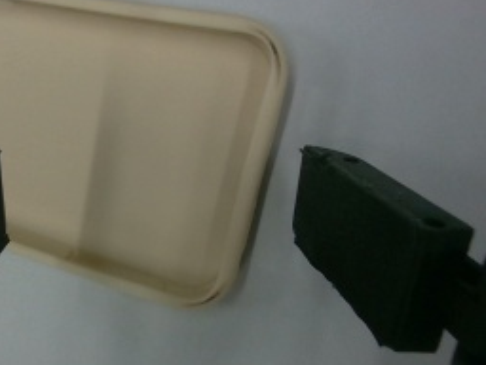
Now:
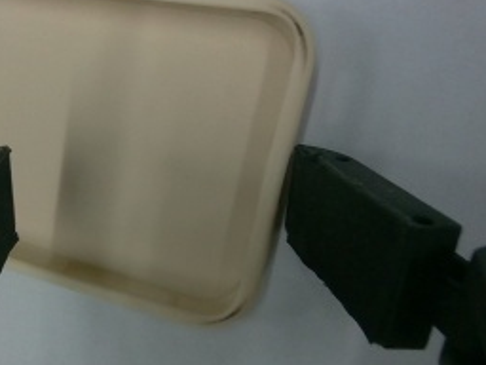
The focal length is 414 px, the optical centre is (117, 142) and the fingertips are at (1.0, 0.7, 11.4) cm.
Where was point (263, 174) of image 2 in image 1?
[241, 174]
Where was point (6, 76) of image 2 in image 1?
[20, 84]
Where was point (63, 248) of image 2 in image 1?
[69, 237]
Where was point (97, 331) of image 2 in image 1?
[97, 314]
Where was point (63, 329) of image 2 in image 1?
[67, 312]
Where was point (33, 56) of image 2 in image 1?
[44, 66]
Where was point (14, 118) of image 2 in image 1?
[25, 121]
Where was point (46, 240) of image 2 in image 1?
[54, 231]
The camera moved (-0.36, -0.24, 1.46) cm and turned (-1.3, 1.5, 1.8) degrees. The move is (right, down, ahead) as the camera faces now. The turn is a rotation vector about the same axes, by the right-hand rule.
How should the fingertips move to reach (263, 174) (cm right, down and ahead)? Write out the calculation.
Match in image 1: (241, 174)
Lens distortion: small
Corrected for the turn = (241, 174) rotated by (1.3, -1.5, -1.8) degrees = (230, 161)
Parallax in x = 230 − 263 = -33 px
Pixels from centre = 230 − 117 = 113 px
Depth = (focal length × move right − pixels from centre × move ahead) / parallax = (414 × (-0.36) − 113 × 1.46) / (-33) = (-149.04 − 164.98) / (-33) = -314.02 / (-33) = 9.5 cm
Right of the camera = (x − centre x) × depth / focal length = (263 − 117) × 9.5 / 414 = 3.4 cm
Down from the camera = (y − centre y) × depth / focal length = (174 − 142) × 9.5 / 414 = 0.7 cm
From the fingertips = (right, down, depth) − fingertips = (3.4, 0.7, 9.5) − (1.0, 0.7, 11.4) = (2.4, 0.0, -1.9) cm
Would the fingertips close on that exact spot? maybe
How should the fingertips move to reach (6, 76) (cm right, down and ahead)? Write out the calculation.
Match in image 1: (20, 84)
Lens distortion: small
Corrected for the turn = (20, 84) rotated by (1.3, -1.5, -1.8) degrees = (6, 77)
Parallax in y = 77 − 76 = 1 px, too small to triangulate
Depth ≈ 12.2 cm
Right of the camera = (x − centre x) × depth / focal length = (6 − 117) × 12.2 / 414 = -3.3 cm
Down from the camera = (y − centre y) × depth / focal length = (76 − 142) × 12.2 / 414 = -1.9 cm
From the fingertips = (right, down, depth) − fingertips = (-3.3, -1.9, 12.2) − (1.0, 0.7, 11.4) = (-4.3, -2.6, 0.8) cm
Would the fingertips close on that exact spot? no
